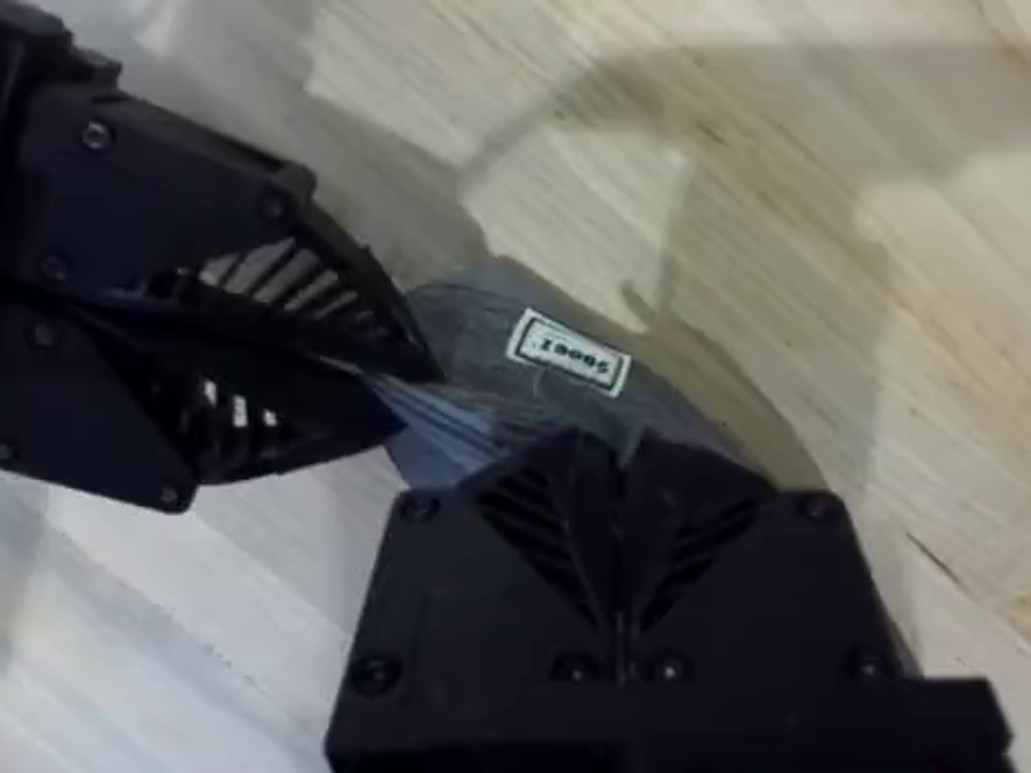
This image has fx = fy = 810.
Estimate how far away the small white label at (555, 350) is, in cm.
24.9
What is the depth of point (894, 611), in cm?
30.9
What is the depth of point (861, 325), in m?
0.282
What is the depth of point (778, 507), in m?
0.165
